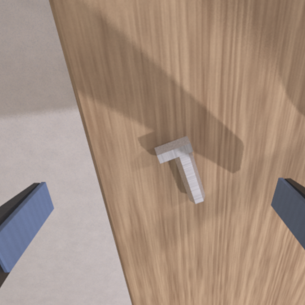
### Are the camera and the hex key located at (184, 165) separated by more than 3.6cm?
Yes.

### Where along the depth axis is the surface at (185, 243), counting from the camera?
12.1cm.

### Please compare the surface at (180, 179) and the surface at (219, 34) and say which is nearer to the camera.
The surface at (219, 34).

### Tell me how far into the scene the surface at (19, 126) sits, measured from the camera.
83.5cm.

